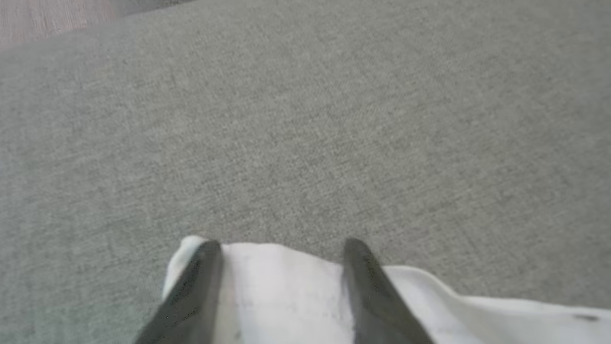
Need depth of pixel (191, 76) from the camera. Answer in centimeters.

Seen from the camera, pixel (191, 76) lies at a depth of 12.8 cm.

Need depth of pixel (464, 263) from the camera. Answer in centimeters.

Seen from the camera, pixel (464, 263) lies at a depth of 9.7 cm.

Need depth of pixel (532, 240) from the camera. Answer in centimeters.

Seen from the camera, pixel (532, 240) lies at a depth of 10.1 cm.

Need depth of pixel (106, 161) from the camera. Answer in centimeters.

Seen from the camera, pixel (106, 161) lies at a depth of 10.6 cm.

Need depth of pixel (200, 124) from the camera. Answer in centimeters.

Seen from the camera, pixel (200, 124) lies at a depth of 11.7 cm.

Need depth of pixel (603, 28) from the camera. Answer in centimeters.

Seen from the camera, pixel (603, 28) lies at a depth of 15.0 cm.

